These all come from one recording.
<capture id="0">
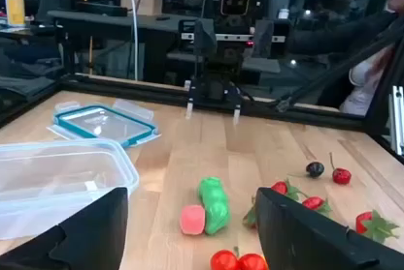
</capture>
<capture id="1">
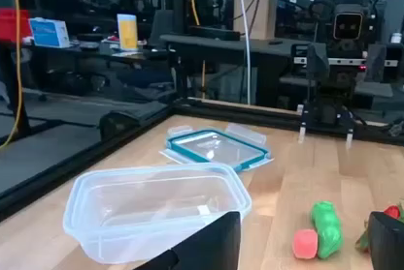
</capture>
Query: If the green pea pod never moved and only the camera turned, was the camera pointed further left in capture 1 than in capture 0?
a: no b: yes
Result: b
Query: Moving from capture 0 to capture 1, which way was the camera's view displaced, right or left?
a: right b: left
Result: b
